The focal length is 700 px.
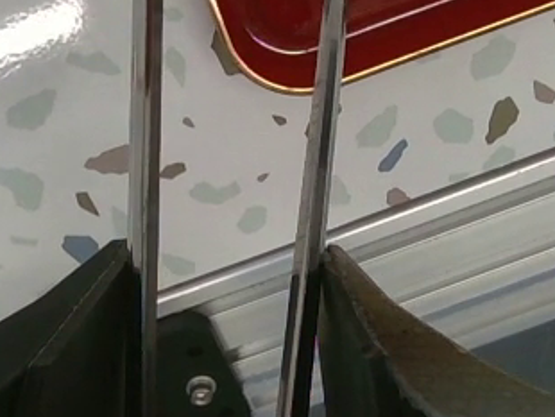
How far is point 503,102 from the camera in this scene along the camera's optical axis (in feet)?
0.908

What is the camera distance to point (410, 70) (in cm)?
26.3

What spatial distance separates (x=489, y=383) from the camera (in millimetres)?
79

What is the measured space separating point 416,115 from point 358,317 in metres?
0.186

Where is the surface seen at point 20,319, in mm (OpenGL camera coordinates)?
(-36, -16, -100)

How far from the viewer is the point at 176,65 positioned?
0.811ft

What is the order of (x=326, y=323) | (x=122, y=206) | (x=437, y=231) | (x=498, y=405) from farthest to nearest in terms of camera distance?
1. (x=437, y=231)
2. (x=122, y=206)
3. (x=326, y=323)
4. (x=498, y=405)

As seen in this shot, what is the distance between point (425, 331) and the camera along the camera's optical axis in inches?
3.84

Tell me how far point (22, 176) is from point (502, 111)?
18.9cm

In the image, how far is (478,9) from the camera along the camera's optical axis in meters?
0.246

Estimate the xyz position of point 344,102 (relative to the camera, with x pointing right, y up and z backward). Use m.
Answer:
(0.026, 0.041, -0.266)

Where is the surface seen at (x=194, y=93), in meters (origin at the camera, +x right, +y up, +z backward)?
(-0.031, 0.042, -0.254)

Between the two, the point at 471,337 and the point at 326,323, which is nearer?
the point at 326,323

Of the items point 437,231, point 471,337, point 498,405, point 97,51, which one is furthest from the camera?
point 471,337

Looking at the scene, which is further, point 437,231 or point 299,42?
point 437,231

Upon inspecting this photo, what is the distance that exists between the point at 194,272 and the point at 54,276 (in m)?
0.057

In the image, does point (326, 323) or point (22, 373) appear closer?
point (22, 373)

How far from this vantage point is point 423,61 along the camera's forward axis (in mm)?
262

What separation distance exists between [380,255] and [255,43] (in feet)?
0.370

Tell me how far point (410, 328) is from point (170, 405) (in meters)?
0.250

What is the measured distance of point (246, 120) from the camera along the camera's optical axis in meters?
0.263

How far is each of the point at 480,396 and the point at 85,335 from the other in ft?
0.173

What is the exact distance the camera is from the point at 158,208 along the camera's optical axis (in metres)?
0.274
